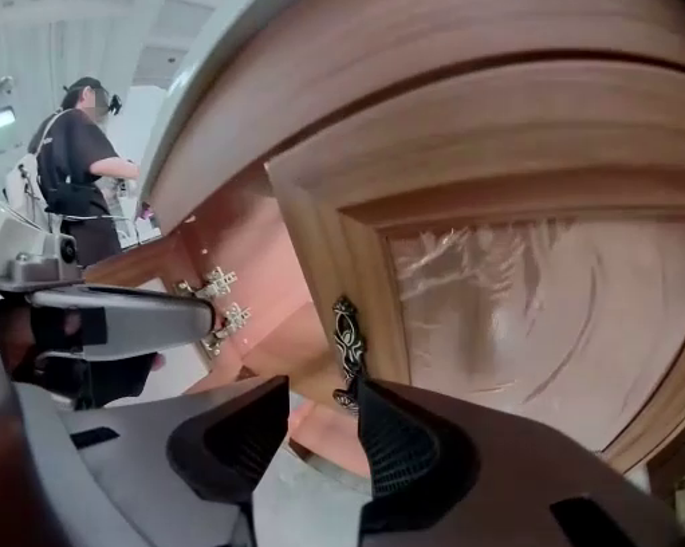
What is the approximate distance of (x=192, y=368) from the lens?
253 mm

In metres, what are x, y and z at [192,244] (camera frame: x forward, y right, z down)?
(0.279, -0.244, -0.049)

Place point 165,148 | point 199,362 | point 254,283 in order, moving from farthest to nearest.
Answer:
point 254,283 > point 199,362 > point 165,148

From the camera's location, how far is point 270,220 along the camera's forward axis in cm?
43.1

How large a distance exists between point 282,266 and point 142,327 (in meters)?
0.39

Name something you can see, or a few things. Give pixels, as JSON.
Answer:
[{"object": "person", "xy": [81, 157]}]

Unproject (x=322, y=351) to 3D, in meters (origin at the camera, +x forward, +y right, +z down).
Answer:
(0.335, -0.034, 0.137)

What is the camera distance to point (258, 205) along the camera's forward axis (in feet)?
1.32

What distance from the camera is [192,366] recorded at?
0.25 metres

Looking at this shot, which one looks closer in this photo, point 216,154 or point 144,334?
point 144,334

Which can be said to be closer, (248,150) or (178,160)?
(248,150)

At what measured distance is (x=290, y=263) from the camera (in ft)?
1.58

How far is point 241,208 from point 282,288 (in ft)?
0.66

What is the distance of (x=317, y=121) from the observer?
0.08m

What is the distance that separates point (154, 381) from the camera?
0.20 meters

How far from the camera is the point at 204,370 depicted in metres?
0.27

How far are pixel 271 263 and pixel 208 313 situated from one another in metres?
0.34

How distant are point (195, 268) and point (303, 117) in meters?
0.30
